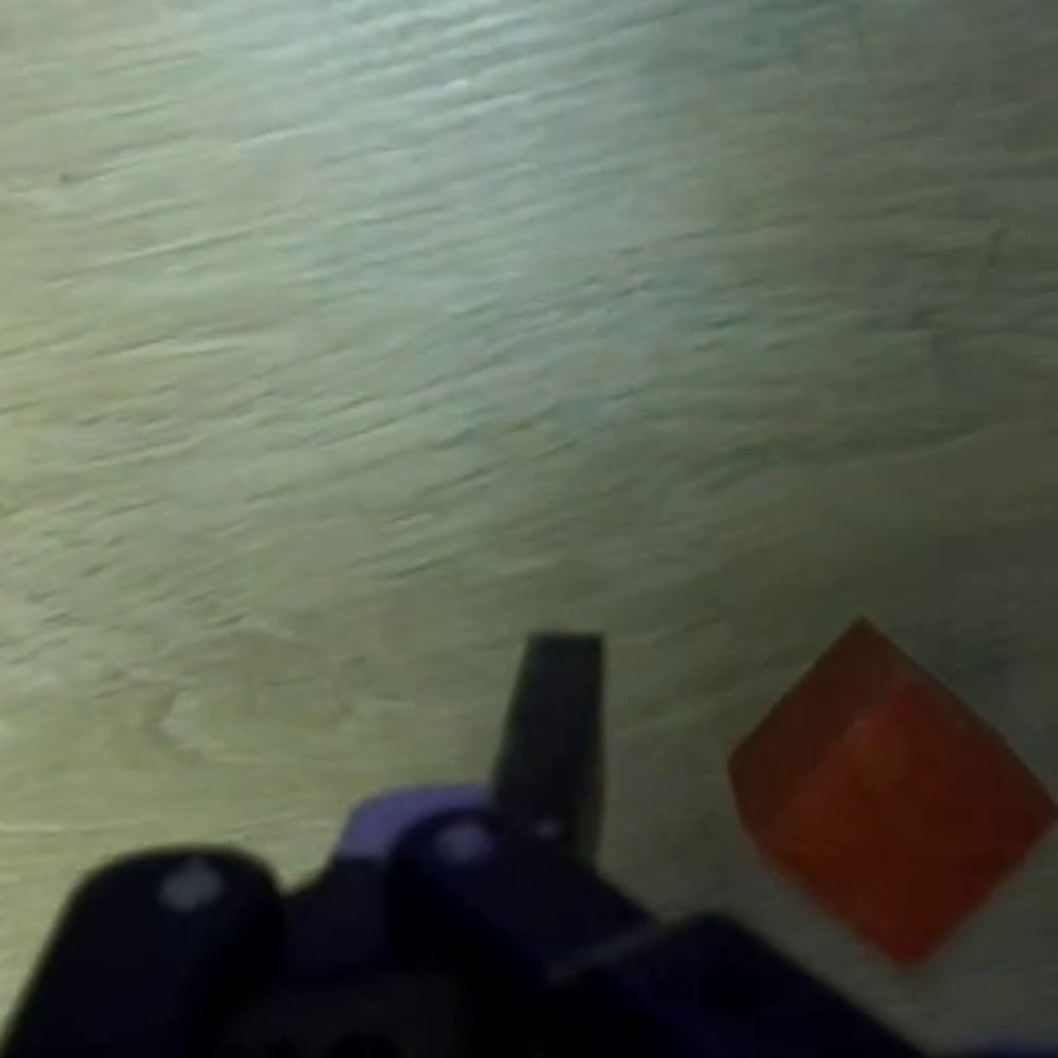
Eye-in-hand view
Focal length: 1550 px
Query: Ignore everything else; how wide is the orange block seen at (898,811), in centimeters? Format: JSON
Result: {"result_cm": 5.0}
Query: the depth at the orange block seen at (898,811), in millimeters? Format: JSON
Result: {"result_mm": 259}
